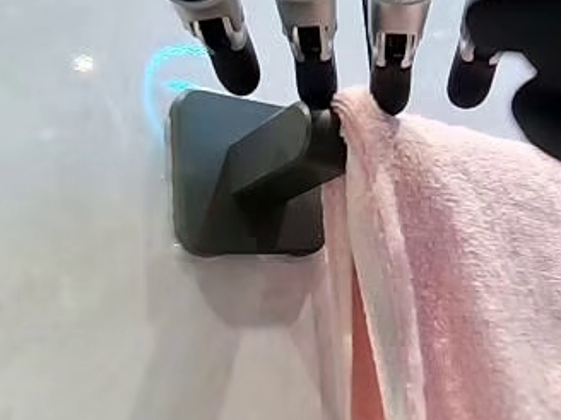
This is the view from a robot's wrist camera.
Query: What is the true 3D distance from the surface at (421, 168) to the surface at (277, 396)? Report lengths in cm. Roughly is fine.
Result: 13 cm
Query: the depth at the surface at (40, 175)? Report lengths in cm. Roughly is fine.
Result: 23 cm
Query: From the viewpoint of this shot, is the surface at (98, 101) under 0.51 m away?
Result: yes
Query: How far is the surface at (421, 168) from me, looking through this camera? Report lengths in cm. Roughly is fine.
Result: 20 cm
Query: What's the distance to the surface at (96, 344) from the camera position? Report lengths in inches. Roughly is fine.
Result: 9 in
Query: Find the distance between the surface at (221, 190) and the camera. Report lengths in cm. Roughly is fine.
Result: 25 cm
